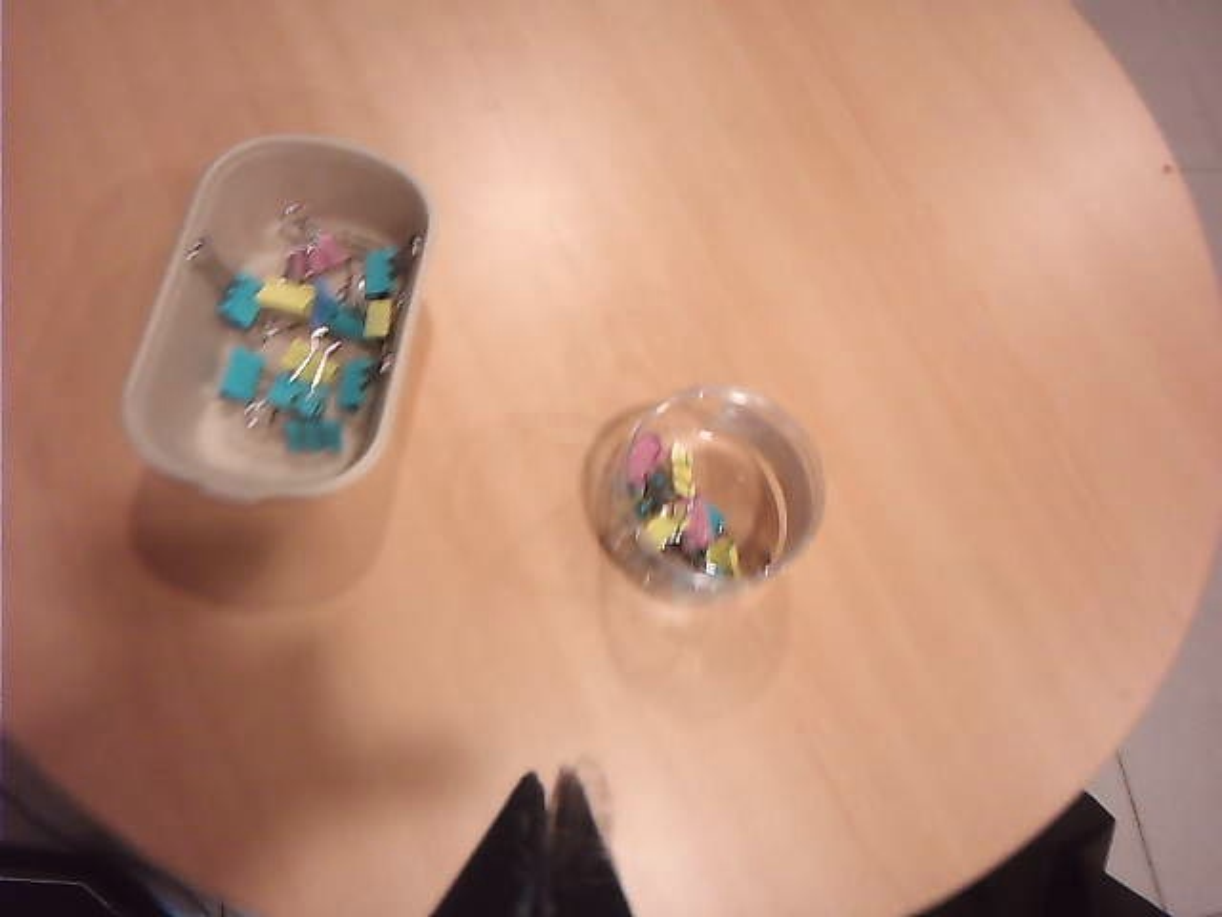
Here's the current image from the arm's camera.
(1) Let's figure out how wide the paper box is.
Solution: 0.115 metres
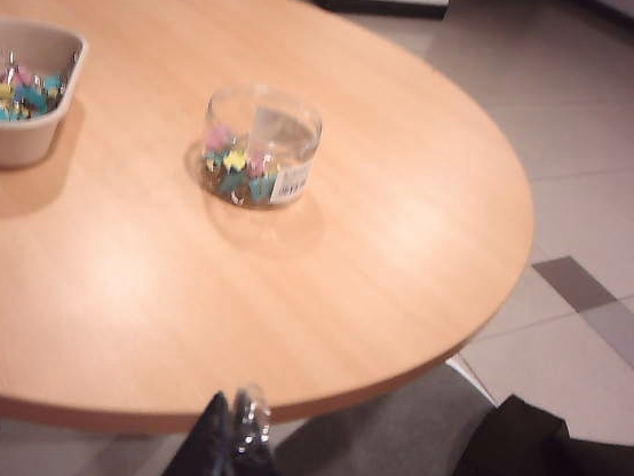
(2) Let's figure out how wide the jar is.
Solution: 0.092 metres
